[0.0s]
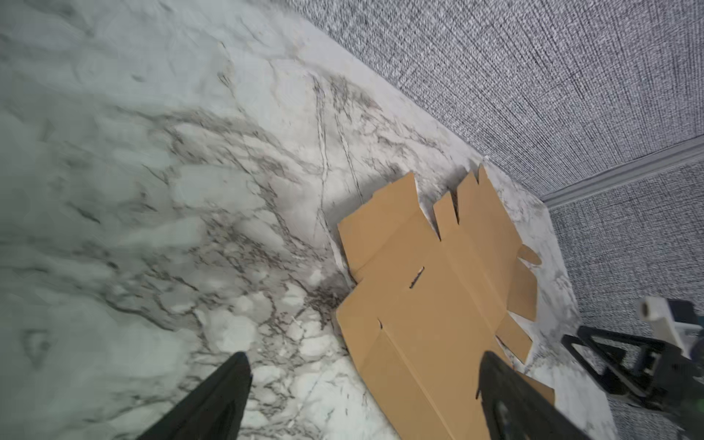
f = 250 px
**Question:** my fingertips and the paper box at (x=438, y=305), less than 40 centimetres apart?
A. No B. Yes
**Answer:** B

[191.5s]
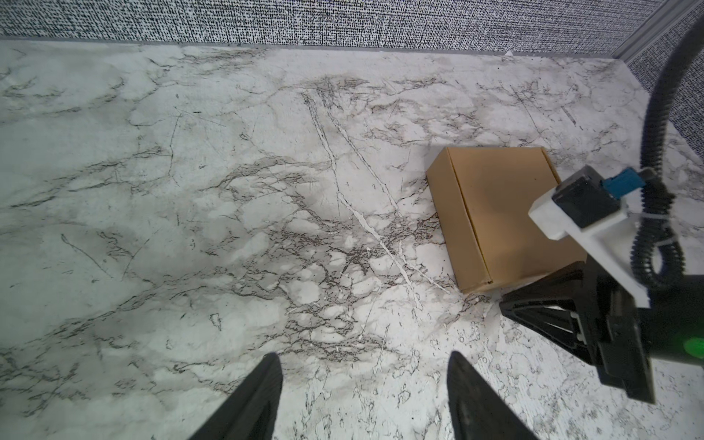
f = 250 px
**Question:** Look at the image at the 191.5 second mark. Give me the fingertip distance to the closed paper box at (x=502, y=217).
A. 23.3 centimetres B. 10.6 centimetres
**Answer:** A

